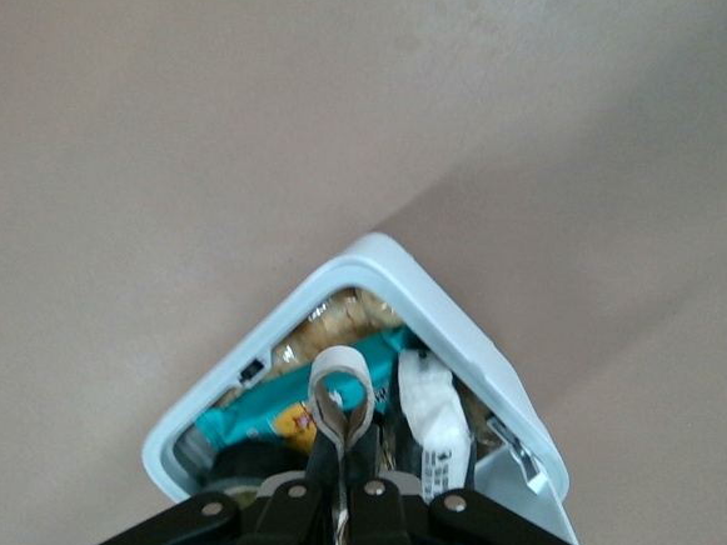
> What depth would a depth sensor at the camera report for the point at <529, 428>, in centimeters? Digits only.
20.0
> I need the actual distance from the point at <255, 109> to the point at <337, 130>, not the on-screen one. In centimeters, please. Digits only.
5.3
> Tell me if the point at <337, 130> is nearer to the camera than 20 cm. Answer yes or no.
no
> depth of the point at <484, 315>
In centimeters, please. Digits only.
31.4
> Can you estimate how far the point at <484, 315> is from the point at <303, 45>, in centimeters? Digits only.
20.2
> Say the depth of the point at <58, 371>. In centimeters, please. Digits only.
36.2
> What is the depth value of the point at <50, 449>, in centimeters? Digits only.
37.9
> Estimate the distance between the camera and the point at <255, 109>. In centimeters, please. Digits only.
30.2
